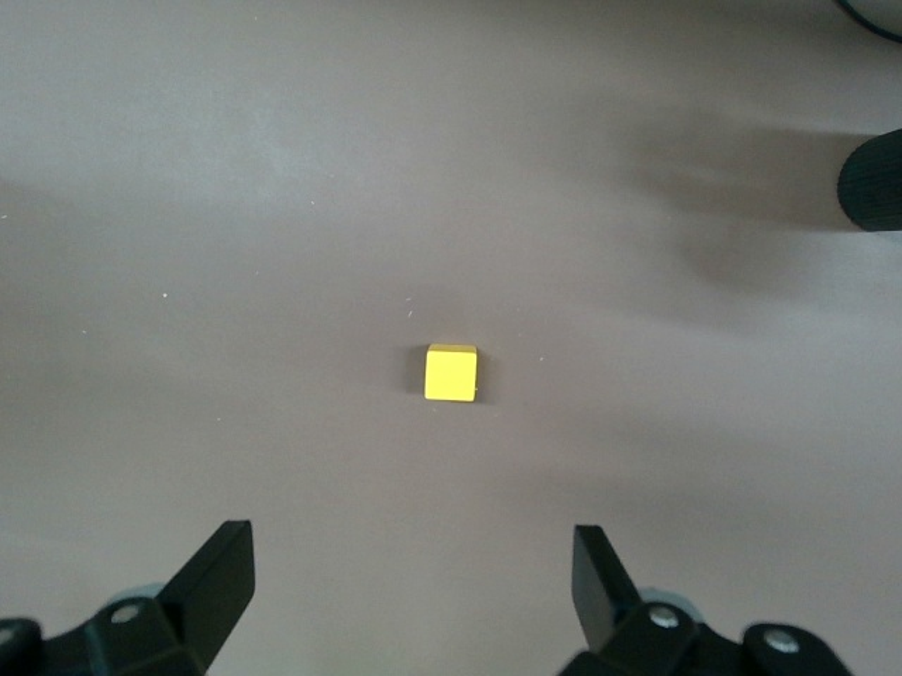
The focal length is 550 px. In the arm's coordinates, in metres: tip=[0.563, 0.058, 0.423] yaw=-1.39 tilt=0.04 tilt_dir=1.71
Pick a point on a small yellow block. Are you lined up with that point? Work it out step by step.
Small yellow block: at (448, 362)
Spot straight below the gripper: (455, 355)
Offset right in the image ≈ -0.006 m
Offset up in the image ≈ -0.007 m
Image right, in the arm's axes = (cos(yaw), sin(yaw)) = (cos(-1.39), sin(-1.39)) = (0.180, -0.984)
Image up, in the arm's axes = (-sin(yaw), cos(yaw)) = (0.984, 0.180)
Move = offset right × image right + offset up × image up = -0.006 × (0.180, -0.984) + (-0.007) × (0.984, 0.180) = (-0.008, 0.005) m
Target = tip + move = (0.563, 0.058) + (-0.008, 0.005) = (0.555, 0.063) m
Distance to move = √((-0.008)² + 0.005²) = 0.009 m
Lined up (within 0.02 m)? 0.009 < 0.02, so yes
